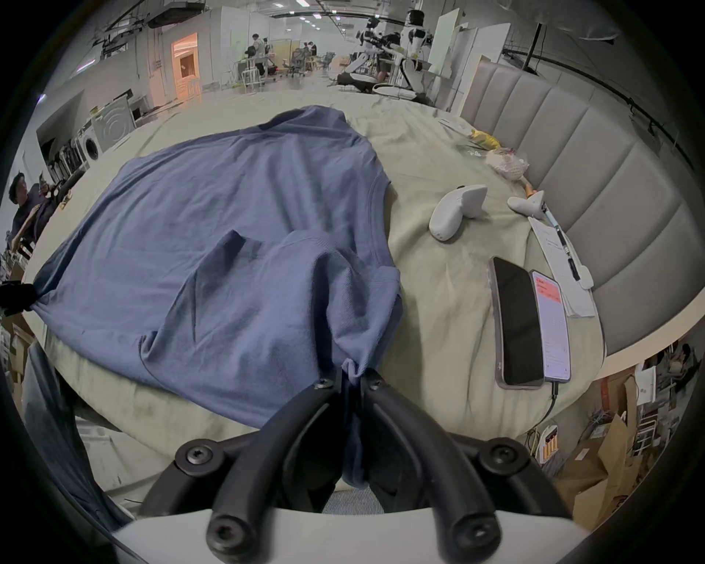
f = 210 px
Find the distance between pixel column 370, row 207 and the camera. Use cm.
23.1 centimeters
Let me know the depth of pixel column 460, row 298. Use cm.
20.2 centimeters
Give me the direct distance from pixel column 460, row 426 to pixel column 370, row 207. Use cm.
24.3 centimeters
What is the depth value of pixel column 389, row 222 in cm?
24.2 centimeters
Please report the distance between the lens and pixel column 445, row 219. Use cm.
23.7 centimeters
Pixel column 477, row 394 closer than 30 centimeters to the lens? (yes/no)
yes
